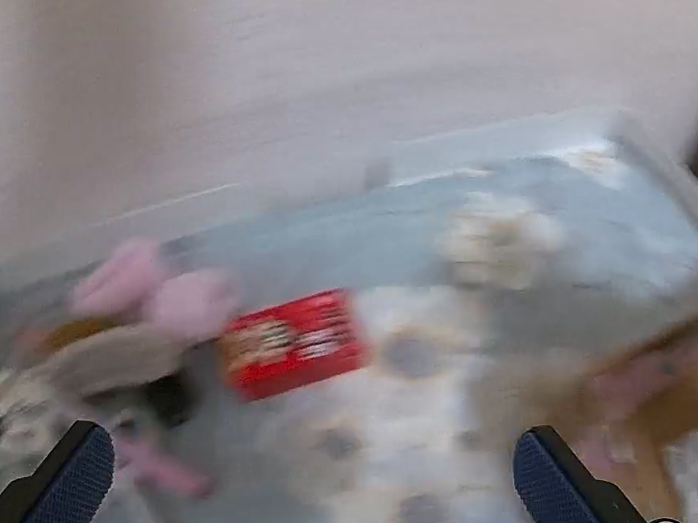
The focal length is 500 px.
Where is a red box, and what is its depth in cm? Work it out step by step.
Pixel: (294, 344)
Endpoints: (223, 365), (358, 326)
Size in pixels = sqrt((358 - 223)^2 + (365 - 326)^2) = 141 px
Actual size ≈ 10.4 cm
Depth = focal length * actual size / size in pixels = 500 * 10.4 / 141 = 36.9 cm
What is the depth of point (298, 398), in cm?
38.4
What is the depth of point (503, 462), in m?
0.341
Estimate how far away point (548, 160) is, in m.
0.456
